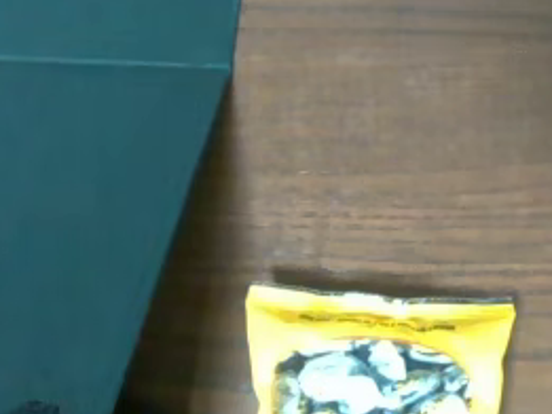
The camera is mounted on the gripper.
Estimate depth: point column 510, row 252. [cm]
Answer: Depth: 29.0cm.
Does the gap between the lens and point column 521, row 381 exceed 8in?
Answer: yes
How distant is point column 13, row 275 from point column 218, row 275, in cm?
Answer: roughly 8.3cm
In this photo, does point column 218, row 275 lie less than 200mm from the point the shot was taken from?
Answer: no
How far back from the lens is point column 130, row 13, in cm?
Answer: The depth is 35.3cm.
